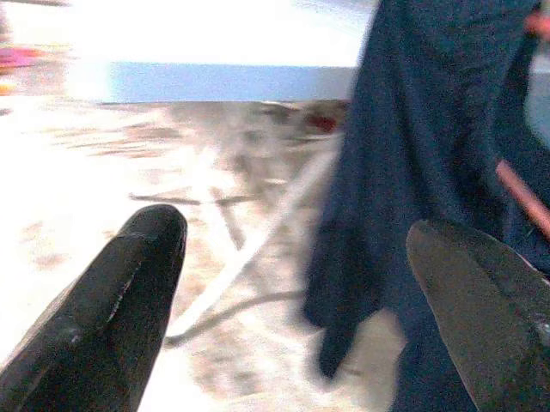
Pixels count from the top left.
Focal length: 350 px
what is distance of the spot at pixel (436, 269) to the camera
In cm, please.
8.7 centimetres
Is the spot at pixel (194, 306) located more distant from the camera compared to the spot at pixel (141, 192)? Answer yes or no.
no
For this image, determine the depth of the spot at pixel (242, 312). In cm, please.
90.7 centimetres
How far does the camera sit from the spot at pixel (229, 50) (cm)?
32.6 centimetres
How much extra distance from the camera does the spot at pixel (182, 345) have compared with the spot at pixel (122, 243) (cm)?
74.6 centimetres
